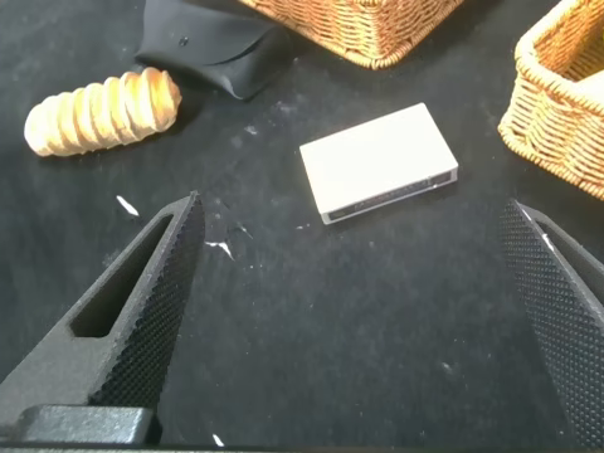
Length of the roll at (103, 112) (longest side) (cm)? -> It measures roughly 15.0 centimetres.
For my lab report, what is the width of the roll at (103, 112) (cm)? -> 6.0 centimetres or so.
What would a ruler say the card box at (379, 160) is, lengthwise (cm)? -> 9.7 centimetres.
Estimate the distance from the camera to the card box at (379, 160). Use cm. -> 28.1 centimetres or so.
